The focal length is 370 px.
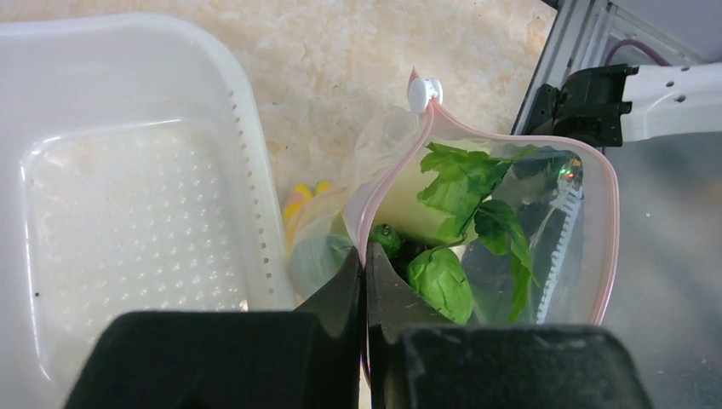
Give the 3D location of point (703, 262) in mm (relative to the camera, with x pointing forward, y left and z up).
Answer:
(543, -503, -86)

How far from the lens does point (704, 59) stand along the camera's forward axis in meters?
0.63

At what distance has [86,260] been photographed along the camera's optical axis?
0.39m

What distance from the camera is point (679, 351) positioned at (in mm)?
505

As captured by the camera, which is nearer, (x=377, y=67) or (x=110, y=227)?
(x=110, y=227)

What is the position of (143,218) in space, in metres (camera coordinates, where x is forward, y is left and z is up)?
(0.404, 0.247, -0.015)

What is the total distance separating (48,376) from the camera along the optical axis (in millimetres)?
356

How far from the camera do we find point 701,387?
0.50m

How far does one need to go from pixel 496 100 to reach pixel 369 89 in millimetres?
190

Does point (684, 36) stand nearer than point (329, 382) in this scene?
No

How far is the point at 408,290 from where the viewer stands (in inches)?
3.76

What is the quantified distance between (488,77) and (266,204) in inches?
15.83

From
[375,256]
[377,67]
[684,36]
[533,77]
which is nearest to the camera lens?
[375,256]

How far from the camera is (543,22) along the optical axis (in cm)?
57.8

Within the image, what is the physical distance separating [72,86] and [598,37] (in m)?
0.72

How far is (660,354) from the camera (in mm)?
498

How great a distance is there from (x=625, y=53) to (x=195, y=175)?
68.2 centimetres

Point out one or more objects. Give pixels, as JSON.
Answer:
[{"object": "yellow pepper", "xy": [305, 194]}, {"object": "pinkish-red zipper strip", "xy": [362, 217]}]
